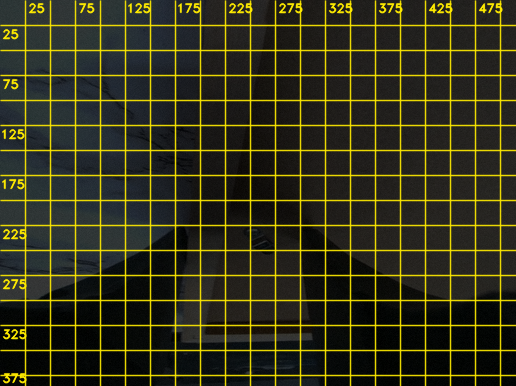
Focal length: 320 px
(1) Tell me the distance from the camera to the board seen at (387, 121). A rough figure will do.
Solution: 11 centimeters
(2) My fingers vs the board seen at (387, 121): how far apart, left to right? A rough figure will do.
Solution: 5 centimeters to the right
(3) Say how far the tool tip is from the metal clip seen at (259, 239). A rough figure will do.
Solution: 1 centimeter
